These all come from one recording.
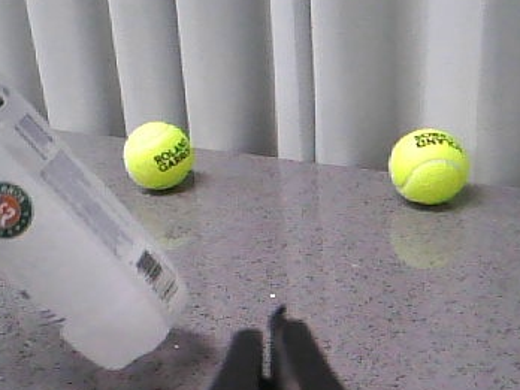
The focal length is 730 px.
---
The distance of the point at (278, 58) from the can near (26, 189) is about 44.2cm.
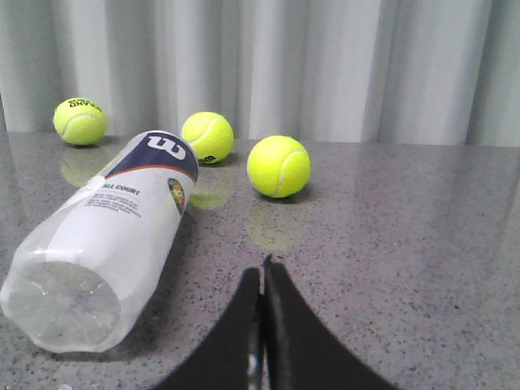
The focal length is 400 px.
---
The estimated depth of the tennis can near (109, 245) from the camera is 20.5cm.
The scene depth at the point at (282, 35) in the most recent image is 59.9cm.
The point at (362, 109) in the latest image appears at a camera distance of 64.0cm.
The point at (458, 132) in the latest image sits 66.7cm from the camera.
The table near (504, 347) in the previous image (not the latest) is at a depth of 45.6cm.
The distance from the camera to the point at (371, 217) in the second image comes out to 39.5cm.
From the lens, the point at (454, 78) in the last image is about 63.1cm away.
